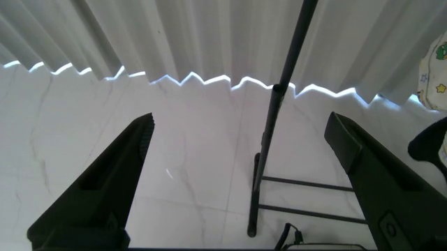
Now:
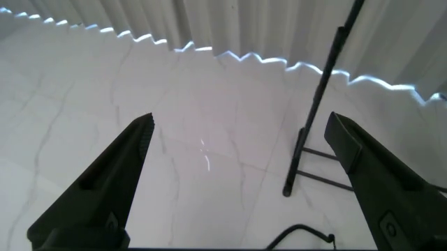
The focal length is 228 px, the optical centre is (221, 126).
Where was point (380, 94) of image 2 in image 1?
[326, 102]
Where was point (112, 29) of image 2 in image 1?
[19, 63]
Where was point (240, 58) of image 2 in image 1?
[180, 82]
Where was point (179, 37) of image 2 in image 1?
[106, 64]
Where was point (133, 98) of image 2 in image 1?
[61, 149]
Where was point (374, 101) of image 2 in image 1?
[322, 110]
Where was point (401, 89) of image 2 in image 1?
[344, 95]
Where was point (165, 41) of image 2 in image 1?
[91, 70]
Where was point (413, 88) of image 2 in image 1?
[355, 93]
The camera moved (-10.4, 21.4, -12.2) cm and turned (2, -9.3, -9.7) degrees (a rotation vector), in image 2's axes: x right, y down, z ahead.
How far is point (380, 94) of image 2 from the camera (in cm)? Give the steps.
Match in image 1: (326, 102)
Lens distortion: small
Corrected for the turn = (326, 102) rotated by (-2, 9.3, 9.7) degrees = (377, 131)
Parallax in y = 131 - 94 = 37 px
Pixels from centre = 131 - 126 = 5 px
Depth = (focal length × move down - pixels from centre × move ahead) / parallax = (228 × 21.4 - 5 × (-12.2)) / 37 = (4879.2 - (-61)) / 37 = 4940.2 / 37 = 133.5 cm
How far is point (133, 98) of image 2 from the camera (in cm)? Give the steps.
Match in image 1: (61, 149)
Lens distortion: small
Corrected for the turn = (61, 149) rotated by (-2, 9.3, 9.7) degrees = (109, 133)
Parallax in y = 133 - 98 = 35 px
Pixels from centre = 133 - 126 = 7 px
Depth = (focal length × move down - pixels from centre × move ahead) / parallax = (228 × 21.4 - 7 × (-12.2)) / 35 = (4879.2 - (-85.4)) / 35 = 4964.6 / 35 = 141.8 cm
